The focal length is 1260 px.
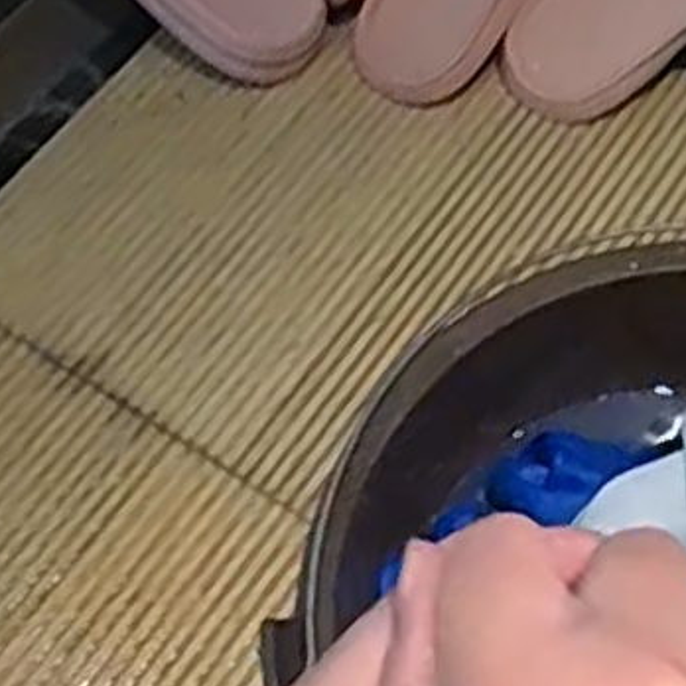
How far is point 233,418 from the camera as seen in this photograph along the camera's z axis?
637mm

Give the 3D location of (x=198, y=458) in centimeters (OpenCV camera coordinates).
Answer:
(-7.1, 5.7, 63.0)

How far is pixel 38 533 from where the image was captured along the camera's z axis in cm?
61.9

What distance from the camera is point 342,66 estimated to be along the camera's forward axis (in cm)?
73.0

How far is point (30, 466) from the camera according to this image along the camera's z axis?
2.080 ft

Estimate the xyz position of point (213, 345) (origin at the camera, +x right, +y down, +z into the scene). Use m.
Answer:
(-0.066, 0.001, 0.658)

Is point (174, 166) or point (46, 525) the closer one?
point (46, 525)

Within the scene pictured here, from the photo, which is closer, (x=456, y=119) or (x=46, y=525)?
(x=46, y=525)

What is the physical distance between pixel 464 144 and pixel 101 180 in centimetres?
20.3

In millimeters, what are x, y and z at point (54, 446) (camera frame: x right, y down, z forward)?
(-142, 51, 637)

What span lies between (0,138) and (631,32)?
37.0cm

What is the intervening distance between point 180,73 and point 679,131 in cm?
29.0

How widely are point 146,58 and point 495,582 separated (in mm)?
585

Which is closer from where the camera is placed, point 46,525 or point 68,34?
point 46,525

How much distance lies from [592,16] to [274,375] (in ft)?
0.87

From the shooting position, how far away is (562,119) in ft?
2.29

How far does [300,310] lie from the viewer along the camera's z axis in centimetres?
66.2

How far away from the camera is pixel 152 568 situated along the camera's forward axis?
1.984ft

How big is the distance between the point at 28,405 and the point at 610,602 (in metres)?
0.49

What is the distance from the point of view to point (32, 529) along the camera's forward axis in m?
0.62

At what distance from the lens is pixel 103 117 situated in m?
0.73
